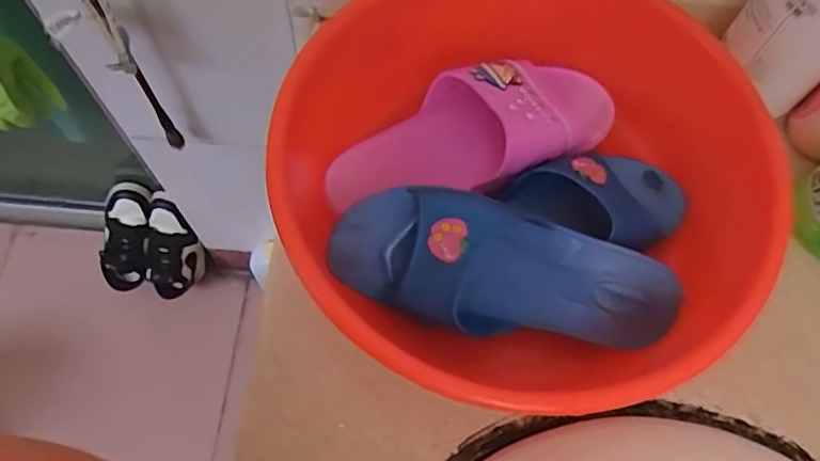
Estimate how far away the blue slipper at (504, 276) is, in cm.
41.4
